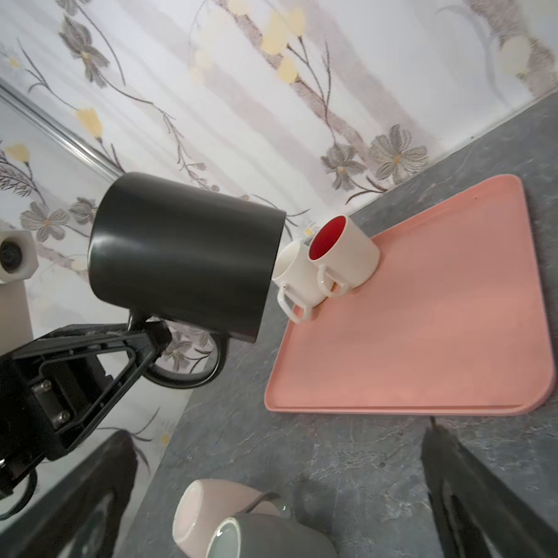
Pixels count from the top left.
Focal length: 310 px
Query: Tell me the sideways offset of the cream ceramic mug at (x=214, y=498) relative to the end effector. Measure in cm. Roughly is fine. Answer in JSON. Use signs: + is left.
Result: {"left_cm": 6}
Query: What's the sideways correction so the jaws line up with the black mug at (x=182, y=247) (cm)? Roughly is fine. Answer in JSON. Use signs: + is left.
Result: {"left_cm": 5}
Query: Is the gripper to the left of the grey glazed mug at (x=251, y=535) in the image? Answer in JSON.
Result: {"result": false}
Query: Estimate the distance between the camera and the cream ceramic mug at (x=214, y=498). Measure in cm. Roughly is fine. Answer in JSON.
Result: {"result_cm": 33}
Query: Determine how far the end effector tips are from the pink tray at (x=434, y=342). Measure in cm. Roughly is fine. Answer in JSON.
Result: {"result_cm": 29}
